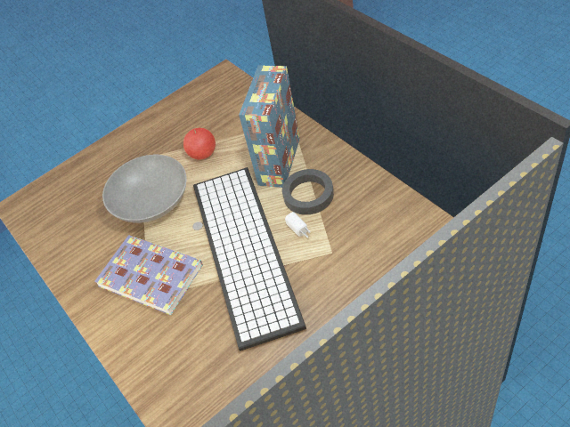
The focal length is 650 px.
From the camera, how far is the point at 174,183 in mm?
1471

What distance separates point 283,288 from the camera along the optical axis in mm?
1247

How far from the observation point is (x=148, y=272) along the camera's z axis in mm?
1315

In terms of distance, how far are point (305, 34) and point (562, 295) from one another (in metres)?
1.202

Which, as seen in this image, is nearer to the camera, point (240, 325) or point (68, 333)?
point (240, 325)

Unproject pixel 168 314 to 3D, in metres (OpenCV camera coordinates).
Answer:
(-0.228, 0.198, 1.267)

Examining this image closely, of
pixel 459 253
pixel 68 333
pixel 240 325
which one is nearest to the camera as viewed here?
pixel 459 253

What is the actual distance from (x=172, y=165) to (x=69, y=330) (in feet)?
3.679

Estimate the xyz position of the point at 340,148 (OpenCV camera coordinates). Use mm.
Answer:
(126, -149, 1481)

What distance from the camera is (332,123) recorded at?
1833 mm

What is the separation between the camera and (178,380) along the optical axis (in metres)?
1.177

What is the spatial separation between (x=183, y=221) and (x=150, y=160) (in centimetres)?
18.5

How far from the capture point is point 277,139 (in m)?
1.335

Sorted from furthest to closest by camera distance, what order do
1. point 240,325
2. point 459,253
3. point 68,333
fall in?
1. point 68,333
2. point 240,325
3. point 459,253

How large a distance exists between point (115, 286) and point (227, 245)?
24.1cm

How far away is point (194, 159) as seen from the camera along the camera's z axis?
1.527 m

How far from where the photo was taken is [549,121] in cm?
117.7

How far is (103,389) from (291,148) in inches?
46.75

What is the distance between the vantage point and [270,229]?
4.416 ft

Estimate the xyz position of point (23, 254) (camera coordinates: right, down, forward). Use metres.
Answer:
(-1.049, 0.166, 2.574)

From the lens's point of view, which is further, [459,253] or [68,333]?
[68,333]

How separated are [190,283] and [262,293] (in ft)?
0.522
